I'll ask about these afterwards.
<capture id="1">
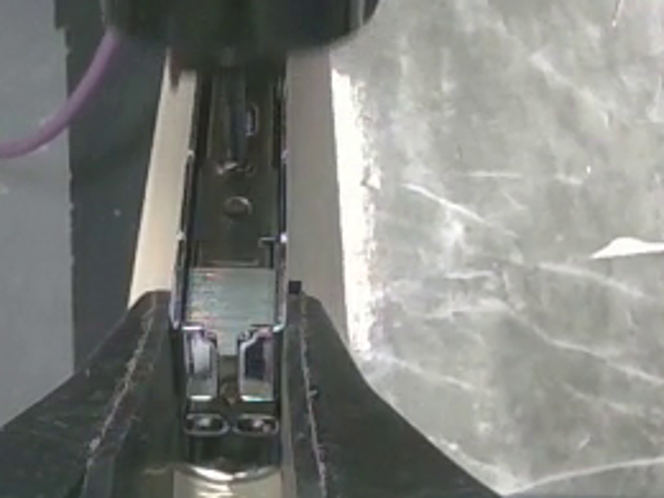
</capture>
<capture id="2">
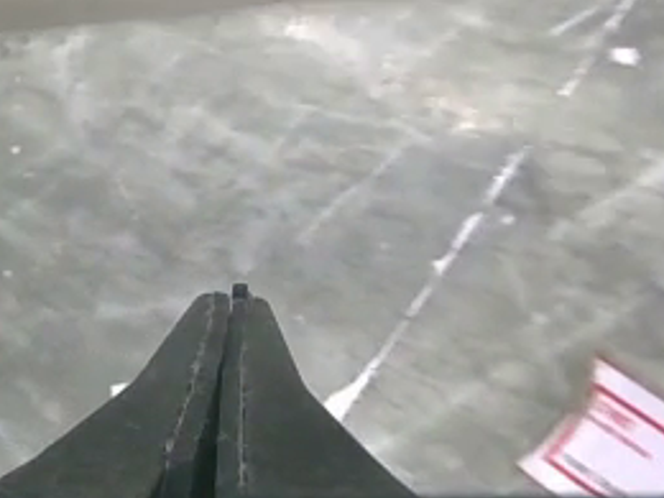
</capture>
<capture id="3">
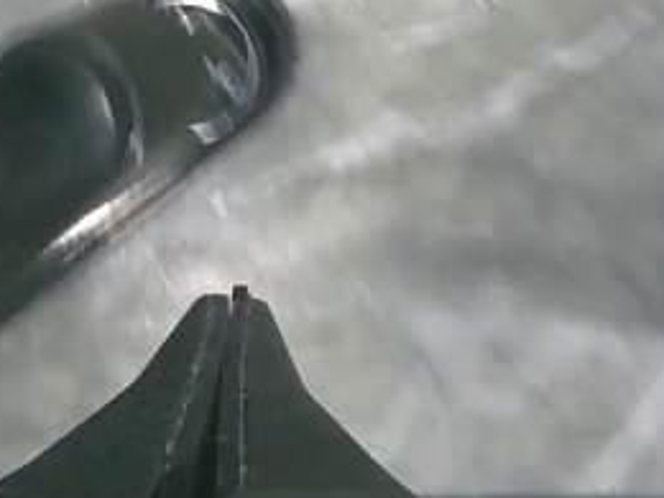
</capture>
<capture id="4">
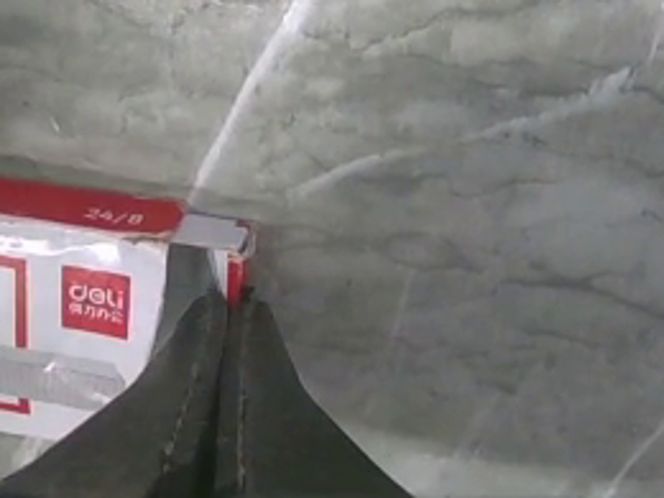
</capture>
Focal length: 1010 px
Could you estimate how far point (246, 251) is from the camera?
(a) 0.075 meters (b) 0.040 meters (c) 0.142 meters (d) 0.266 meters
(c)
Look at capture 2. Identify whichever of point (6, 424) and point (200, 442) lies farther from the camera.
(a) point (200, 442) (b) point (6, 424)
(b)
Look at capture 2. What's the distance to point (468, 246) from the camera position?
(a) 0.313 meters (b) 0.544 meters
(a)
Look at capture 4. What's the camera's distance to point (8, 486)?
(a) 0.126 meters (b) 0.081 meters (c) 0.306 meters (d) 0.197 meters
(b)
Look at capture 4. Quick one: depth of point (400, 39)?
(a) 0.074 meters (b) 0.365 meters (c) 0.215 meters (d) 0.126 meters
(d)
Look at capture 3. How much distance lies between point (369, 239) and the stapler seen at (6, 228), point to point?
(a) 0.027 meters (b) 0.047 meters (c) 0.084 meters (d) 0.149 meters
(c)
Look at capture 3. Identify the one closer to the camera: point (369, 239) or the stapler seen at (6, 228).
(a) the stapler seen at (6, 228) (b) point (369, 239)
(a)
